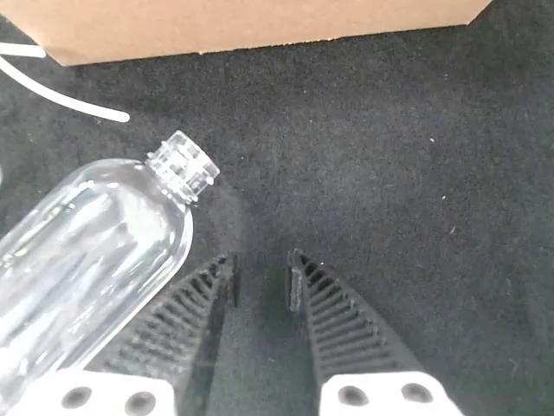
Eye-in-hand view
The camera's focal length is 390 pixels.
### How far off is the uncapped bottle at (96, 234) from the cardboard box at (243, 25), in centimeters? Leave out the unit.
9.3

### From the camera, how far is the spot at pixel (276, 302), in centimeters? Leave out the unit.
15.6

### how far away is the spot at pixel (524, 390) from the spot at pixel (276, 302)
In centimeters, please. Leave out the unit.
10.3

